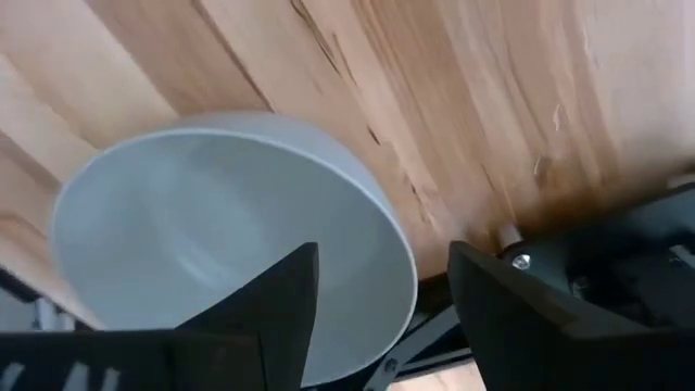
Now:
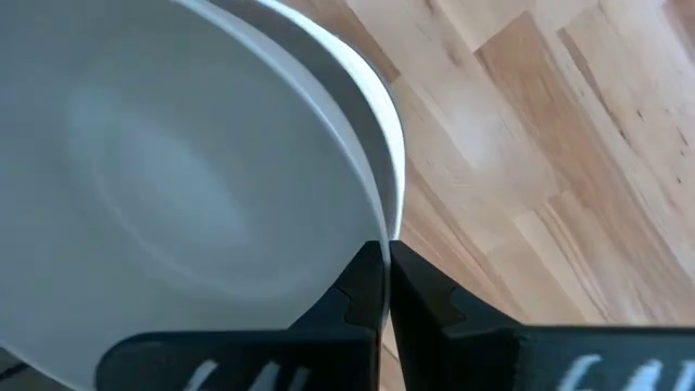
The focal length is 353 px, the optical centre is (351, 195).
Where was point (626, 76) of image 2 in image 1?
out of view
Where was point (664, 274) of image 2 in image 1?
out of view
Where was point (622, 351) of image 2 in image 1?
on the gripper
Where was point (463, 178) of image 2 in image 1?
out of view
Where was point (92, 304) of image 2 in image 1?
out of view
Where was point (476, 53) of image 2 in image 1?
out of view
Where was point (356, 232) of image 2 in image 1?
moved
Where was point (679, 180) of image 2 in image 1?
out of view
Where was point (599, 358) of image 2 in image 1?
on the gripper
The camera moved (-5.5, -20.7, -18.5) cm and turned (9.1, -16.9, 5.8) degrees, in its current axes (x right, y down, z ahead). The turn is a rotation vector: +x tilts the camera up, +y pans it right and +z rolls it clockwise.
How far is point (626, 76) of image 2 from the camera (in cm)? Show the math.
Match in image 1: out of view, so can't triangulate
Estimated depth ≈ 21.6 cm
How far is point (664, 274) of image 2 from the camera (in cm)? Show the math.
Match in image 1: out of view, so can't triangulate
Estimated depth ≈ 26.0 cm
